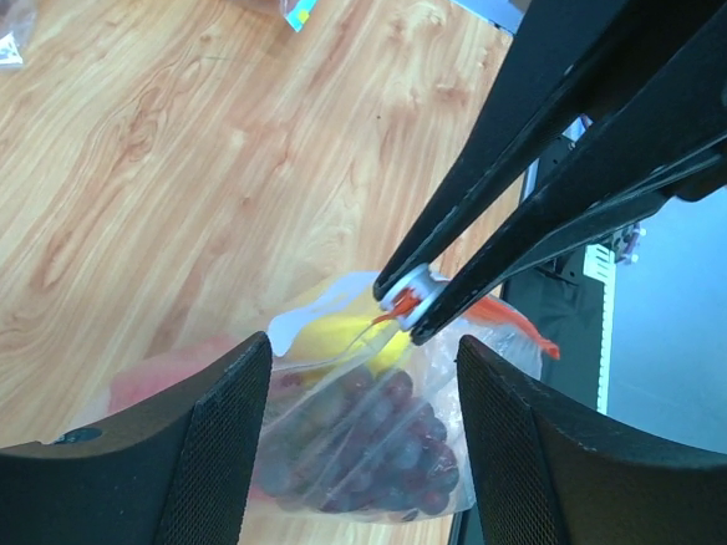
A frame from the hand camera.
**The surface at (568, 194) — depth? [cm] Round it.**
Maybe 9 centimeters.

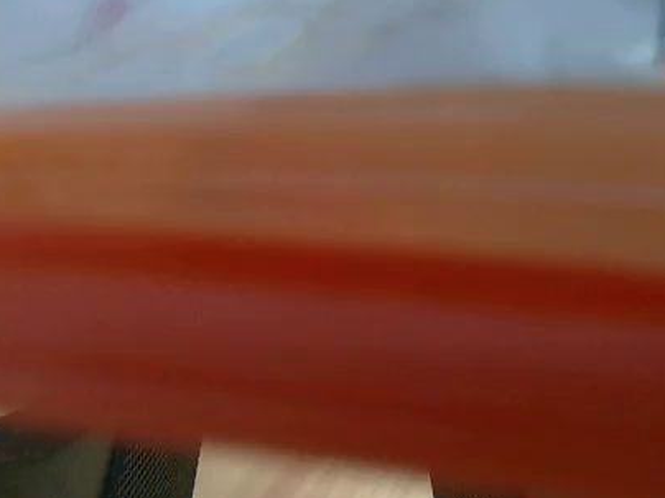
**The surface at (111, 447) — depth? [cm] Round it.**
Maybe 8 centimeters.

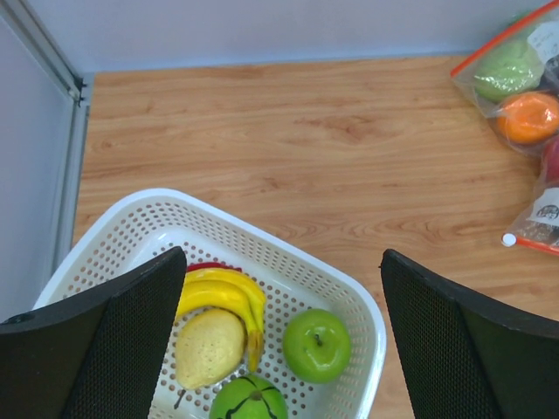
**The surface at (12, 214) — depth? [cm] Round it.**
Maybe 44 centimeters.

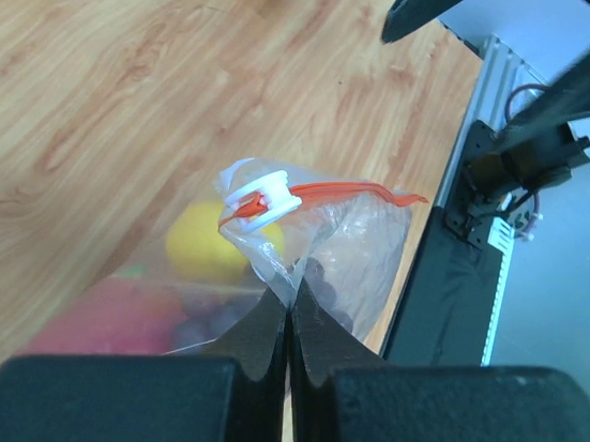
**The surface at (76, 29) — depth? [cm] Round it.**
Maybe 40 centimeters.

